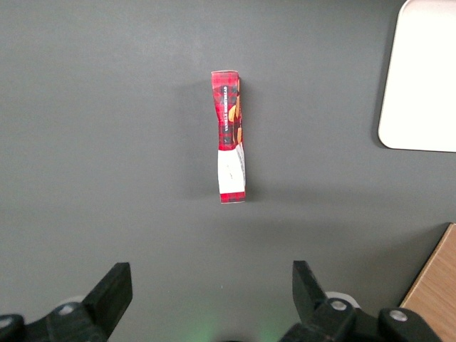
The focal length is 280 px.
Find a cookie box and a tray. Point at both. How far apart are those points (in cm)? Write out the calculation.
Cookie box: pixel (229, 136), depth ≈ 44.4 cm
Tray: pixel (424, 78), depth ≈ 50.3 cm
Offset across the image ≈ 37.4 cm
Depth offset = 50.3 - 44.4 = 5.9 cm
Straight-line distance = √(offset across the image² + depth offset²) = √(37.4² + 5.9²) = 37.9 cm
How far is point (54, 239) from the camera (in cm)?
60.1
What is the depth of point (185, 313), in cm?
63.6
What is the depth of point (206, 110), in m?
0.529
